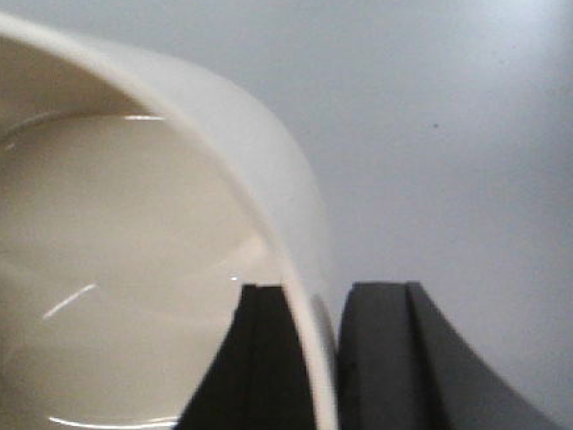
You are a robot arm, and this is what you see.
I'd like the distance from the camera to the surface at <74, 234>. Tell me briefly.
It's roughly 16.3cm from the lens.

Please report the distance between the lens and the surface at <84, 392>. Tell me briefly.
16.4cm from the camera.

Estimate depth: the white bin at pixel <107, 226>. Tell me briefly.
It's roughly 16.3cm from the lens.

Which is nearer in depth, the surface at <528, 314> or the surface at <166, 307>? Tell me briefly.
The closer one is the surface at <166, 307>.

